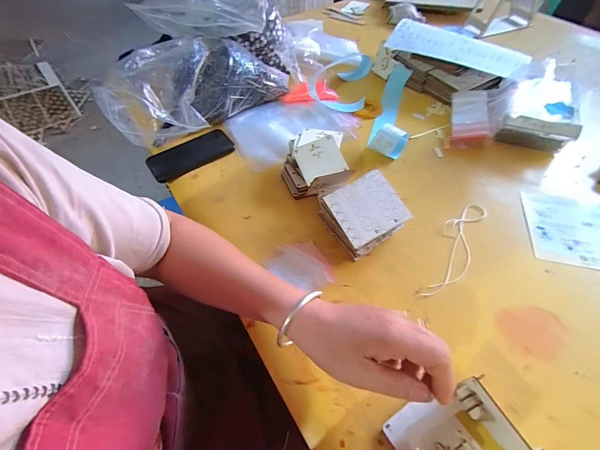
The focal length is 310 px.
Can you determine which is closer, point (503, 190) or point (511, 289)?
point (511, 289)

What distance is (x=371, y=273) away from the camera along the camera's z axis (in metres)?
0.460

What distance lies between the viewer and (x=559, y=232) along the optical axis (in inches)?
19.36

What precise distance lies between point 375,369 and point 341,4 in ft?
3.990

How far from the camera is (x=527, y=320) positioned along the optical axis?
16.11 inches

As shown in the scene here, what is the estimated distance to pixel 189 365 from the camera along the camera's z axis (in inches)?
20.47

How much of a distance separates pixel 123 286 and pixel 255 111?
20.76 inches

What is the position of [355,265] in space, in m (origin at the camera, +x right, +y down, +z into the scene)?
(0.084, 0.062, 0.471)

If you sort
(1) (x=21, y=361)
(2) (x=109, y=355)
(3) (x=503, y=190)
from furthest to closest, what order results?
(3) (x=503, y=190)
(2) (x=109, y=355)
(1) (x=21, y=361)

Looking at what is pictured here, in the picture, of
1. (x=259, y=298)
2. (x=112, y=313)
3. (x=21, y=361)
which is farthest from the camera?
(x=259, y=298)

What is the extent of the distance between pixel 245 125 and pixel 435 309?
0.525 metres

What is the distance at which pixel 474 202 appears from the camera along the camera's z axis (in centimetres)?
53.0

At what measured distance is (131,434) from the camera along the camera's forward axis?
262 millimetres

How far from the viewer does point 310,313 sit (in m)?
0.295

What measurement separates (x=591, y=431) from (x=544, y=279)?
18.5 centimetres

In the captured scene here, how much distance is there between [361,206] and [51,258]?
35.9 centimetres

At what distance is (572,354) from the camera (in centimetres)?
38.3

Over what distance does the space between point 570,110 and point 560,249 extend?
0.294m

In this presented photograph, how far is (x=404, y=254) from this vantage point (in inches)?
18.83

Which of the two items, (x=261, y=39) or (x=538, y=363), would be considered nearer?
(x=538, y=363)

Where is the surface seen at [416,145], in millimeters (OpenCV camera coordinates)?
(237, -162, 634)

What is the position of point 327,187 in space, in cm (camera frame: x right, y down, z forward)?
(4.7, -6.4, 52.6)

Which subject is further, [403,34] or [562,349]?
[403,34]
